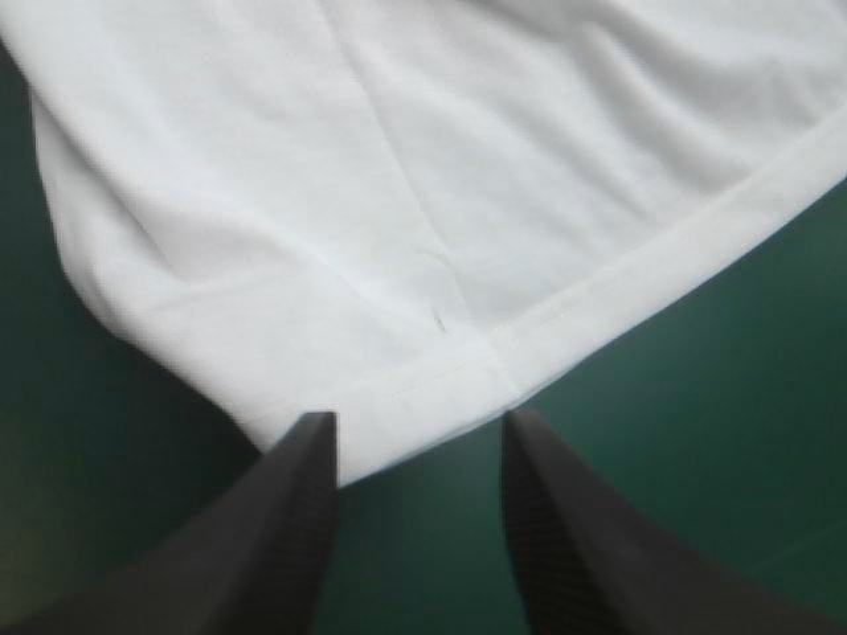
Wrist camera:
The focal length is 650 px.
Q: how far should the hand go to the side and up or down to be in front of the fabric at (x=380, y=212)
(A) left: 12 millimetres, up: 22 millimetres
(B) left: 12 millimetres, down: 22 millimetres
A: (A) left: 12 millimetres, up: 22 millimetres
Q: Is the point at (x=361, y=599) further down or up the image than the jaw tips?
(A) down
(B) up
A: (A) down
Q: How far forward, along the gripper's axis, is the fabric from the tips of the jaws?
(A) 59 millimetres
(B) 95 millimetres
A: (B) 95 millimetres
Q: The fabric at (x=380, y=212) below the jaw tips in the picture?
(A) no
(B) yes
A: (A) no
